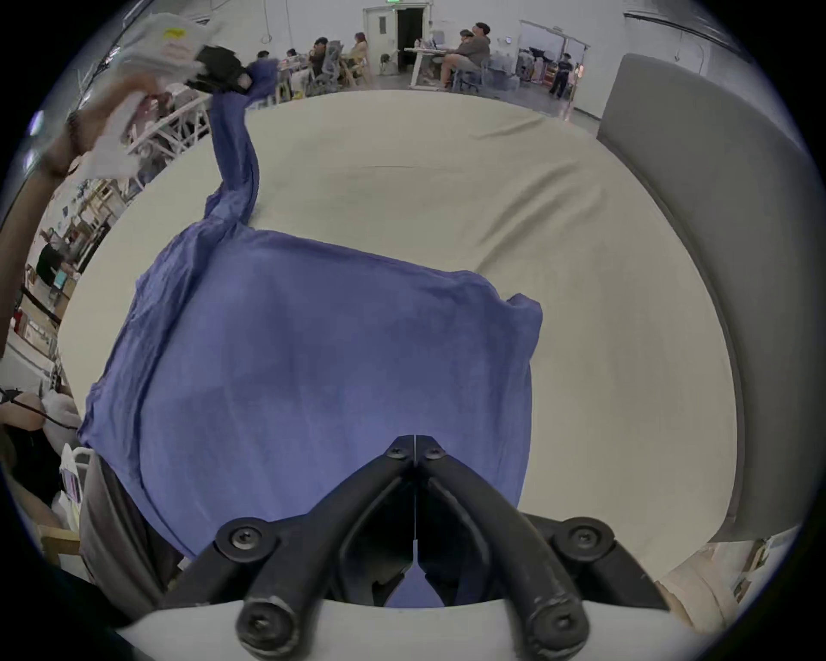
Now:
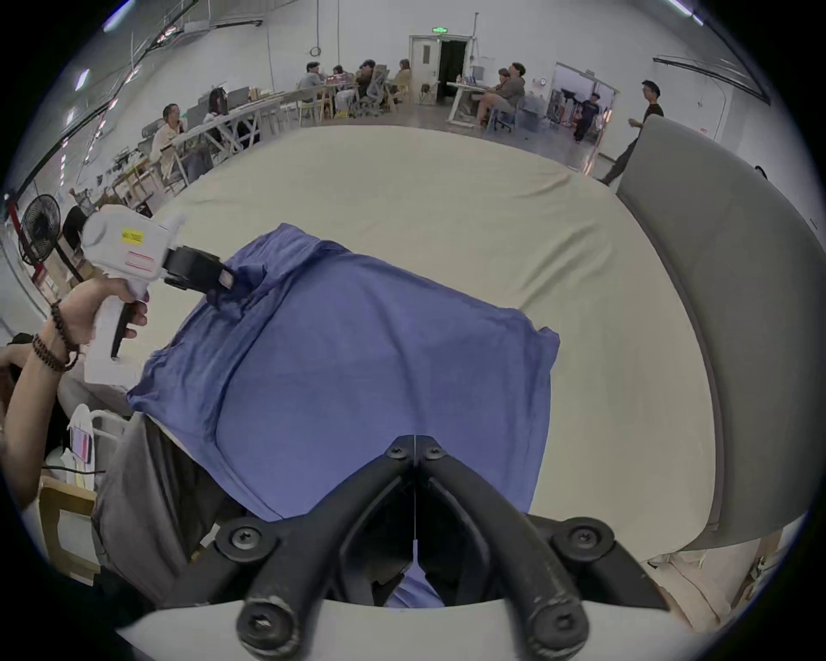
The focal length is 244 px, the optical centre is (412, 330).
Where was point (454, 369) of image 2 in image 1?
[373, 372]
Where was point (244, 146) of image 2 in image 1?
[189, 145]
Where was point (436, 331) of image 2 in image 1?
[348, 316]
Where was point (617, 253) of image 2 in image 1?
[606, 194]
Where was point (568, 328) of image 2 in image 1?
[552, 290]
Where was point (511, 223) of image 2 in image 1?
[467, 164]
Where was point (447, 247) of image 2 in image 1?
[375, 200]
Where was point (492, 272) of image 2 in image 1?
[437, 222]
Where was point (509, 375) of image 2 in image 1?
[461, 372]
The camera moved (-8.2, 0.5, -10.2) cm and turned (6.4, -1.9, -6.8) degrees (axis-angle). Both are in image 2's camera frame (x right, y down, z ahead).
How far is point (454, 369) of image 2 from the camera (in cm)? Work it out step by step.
Same point in image 1: (373, 372)
Lens distortion: small
Corrected for the turn = (373, 372) rotated by (-6.4, 1.9, 6.8) degrees = (374, 396)
Disparity in x = 374 - 454 = -80 px
Pixels from centre = 374 - 412 = -38 px
Depth = (focal length * move right - pixels from centre * move ahead) / disparity = (244 * (-8.2) - (-38) * (-10.2)) / (-80) = (-2000.8 - 387.6) / (-80) = -2388.4 / (-80) = 29.9 cm
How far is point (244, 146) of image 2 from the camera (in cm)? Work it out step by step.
Same point in image 1: (189, 145)
Lens distortion: too large to triangulate
Depth ≈ 94.3 cm
